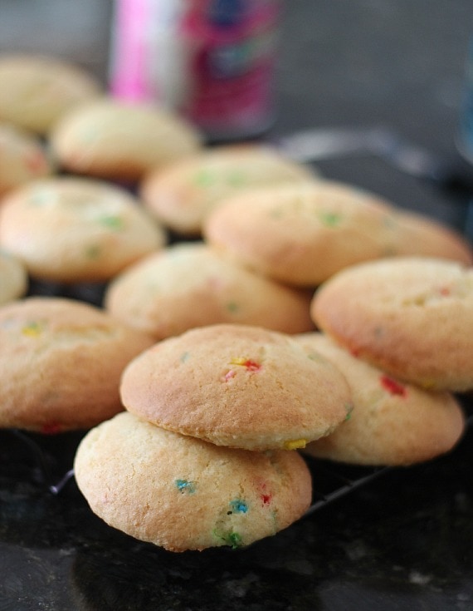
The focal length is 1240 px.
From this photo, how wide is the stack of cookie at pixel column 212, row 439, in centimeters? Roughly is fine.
7
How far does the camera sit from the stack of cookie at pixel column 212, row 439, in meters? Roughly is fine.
0.31
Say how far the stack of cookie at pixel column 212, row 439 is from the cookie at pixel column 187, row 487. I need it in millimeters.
14
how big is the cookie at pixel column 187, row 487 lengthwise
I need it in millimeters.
61
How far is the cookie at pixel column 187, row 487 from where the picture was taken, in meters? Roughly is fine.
0.31
